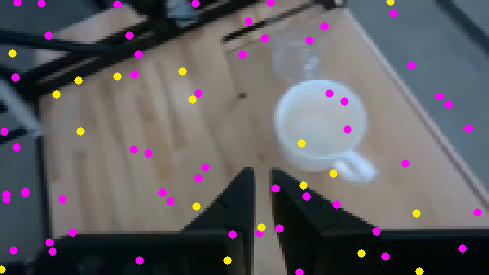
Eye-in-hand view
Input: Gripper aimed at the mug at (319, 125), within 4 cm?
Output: No
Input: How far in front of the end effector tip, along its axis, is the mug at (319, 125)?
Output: 17.6 cm
